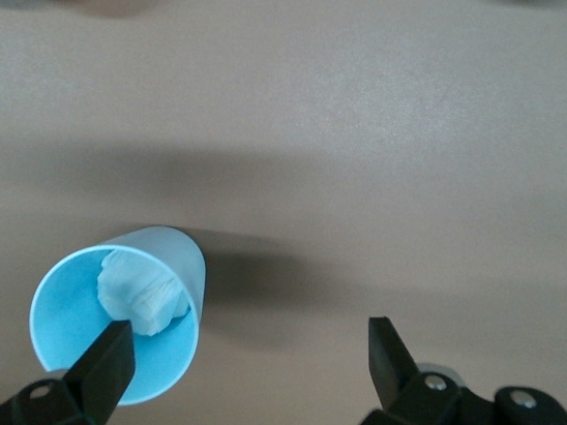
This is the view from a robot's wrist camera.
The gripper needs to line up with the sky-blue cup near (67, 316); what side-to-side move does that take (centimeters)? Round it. Left: 10 centimeters.
